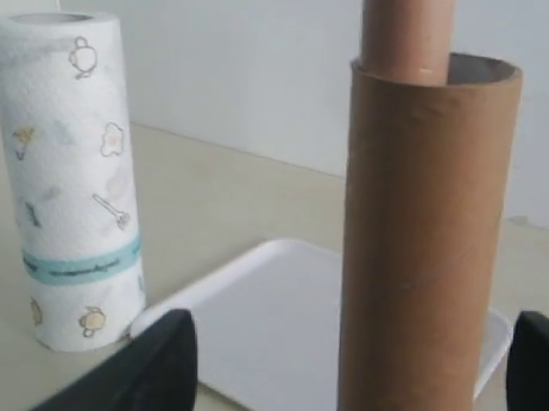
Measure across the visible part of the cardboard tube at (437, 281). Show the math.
Actual size ≈ 4.6 cm
Endpoints: (343, 276), (489, 284)
Apparent size = √((489 − 343)² + (284 − 276)²) = 146 px
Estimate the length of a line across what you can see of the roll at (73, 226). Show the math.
Actual size ≈ 24.4 cm
Endpoints: (50, 13), (87, 349)
Apparent size = √((87 − 50)² + (349 − 13)²) = 338 px
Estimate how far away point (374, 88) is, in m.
0.16
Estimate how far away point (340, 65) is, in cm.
71.0
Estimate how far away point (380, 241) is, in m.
0.17
